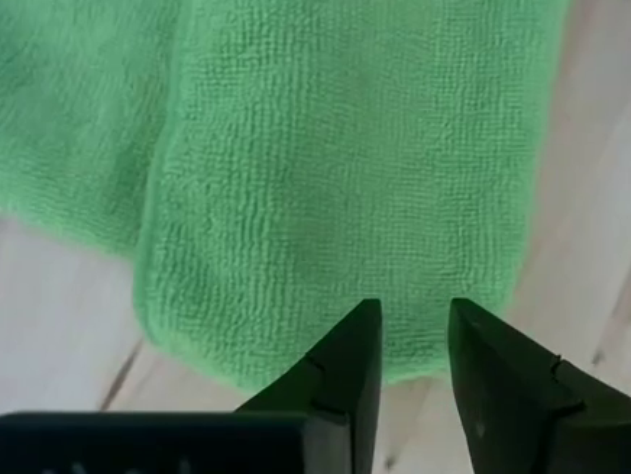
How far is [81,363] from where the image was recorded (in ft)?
0.493

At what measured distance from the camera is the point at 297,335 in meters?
0.126

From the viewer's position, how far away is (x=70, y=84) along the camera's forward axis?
0.486 feet

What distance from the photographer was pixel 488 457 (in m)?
0.074

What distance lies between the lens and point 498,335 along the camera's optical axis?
3.18 inches

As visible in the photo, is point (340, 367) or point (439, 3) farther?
point (439, 3)

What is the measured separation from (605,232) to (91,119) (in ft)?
0.540

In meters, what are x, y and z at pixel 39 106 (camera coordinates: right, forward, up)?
(-0.080, 0.147, 0.038)

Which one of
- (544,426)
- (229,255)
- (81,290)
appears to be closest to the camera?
(544,426)

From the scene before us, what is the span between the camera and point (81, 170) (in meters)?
0.145

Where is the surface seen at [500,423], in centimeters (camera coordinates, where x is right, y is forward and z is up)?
(2.8, 6.8, -2.9)

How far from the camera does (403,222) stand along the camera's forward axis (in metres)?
0.130

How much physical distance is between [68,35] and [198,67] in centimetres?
4.9

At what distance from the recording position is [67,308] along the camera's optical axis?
0.494ft

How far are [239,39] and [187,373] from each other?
9.9 cm

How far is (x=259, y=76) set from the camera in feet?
0.416

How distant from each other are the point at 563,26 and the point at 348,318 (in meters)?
0.114

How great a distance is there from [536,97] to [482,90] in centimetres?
1.6

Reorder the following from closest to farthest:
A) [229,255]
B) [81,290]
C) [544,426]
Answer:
[544,426] < [229,255] < [81,290]

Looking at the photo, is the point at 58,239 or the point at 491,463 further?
the point at 58,239

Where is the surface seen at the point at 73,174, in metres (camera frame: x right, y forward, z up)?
(-0.070, 0.145, 0.018)

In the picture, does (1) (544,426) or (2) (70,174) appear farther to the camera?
(2) (70,174)
